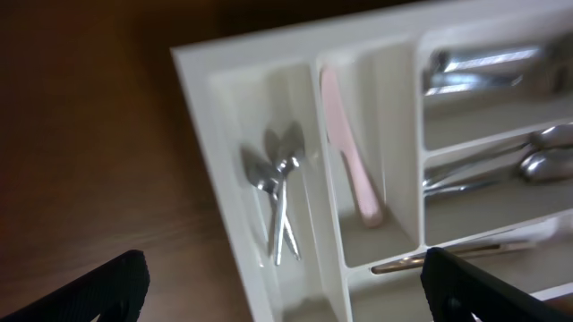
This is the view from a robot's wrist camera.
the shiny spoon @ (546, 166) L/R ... right
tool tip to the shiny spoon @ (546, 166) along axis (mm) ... 204
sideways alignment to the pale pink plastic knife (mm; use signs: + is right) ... 52
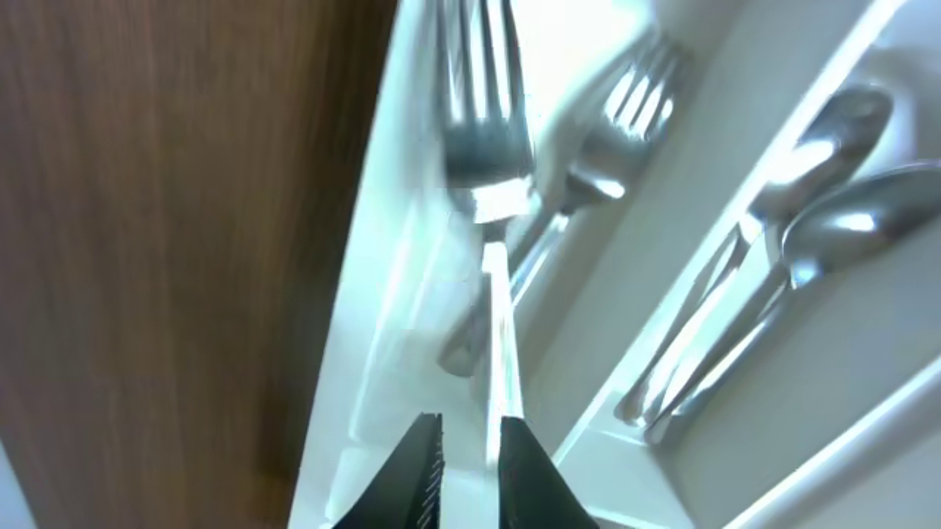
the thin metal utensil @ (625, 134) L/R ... right
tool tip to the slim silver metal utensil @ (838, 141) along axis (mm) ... 96
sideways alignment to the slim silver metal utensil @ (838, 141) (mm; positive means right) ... 129
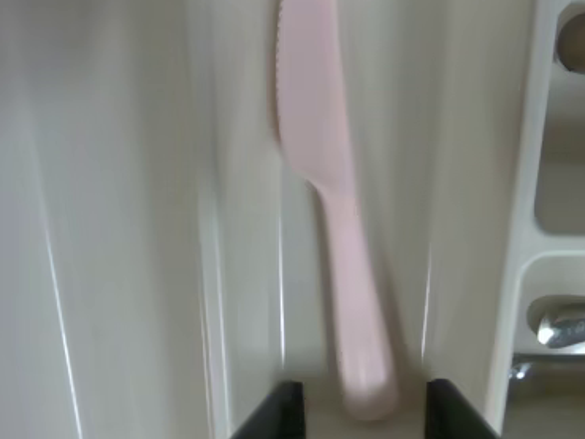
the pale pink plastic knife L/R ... left
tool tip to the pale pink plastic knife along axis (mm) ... 101
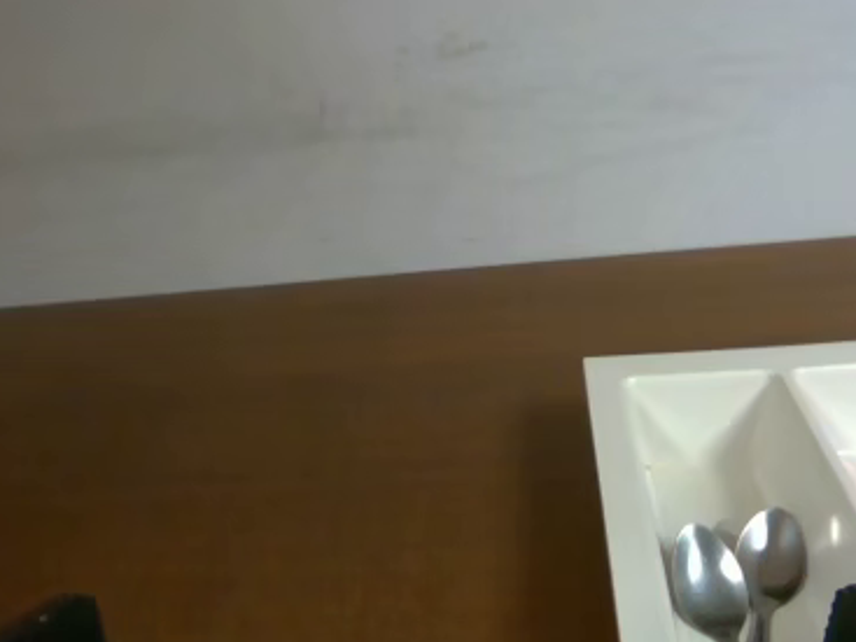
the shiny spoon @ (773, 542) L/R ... right
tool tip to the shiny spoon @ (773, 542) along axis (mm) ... 165
